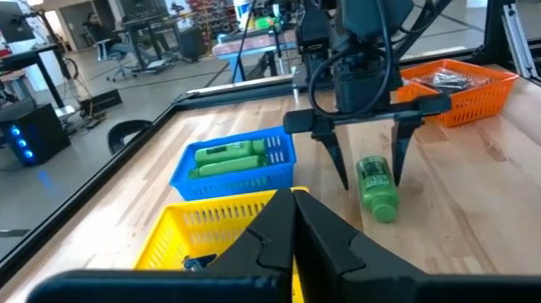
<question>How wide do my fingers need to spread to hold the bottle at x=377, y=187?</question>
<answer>Around 0.039 m across.</answer>
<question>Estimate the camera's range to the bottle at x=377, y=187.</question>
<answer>0.357 m from the camera.</answer>
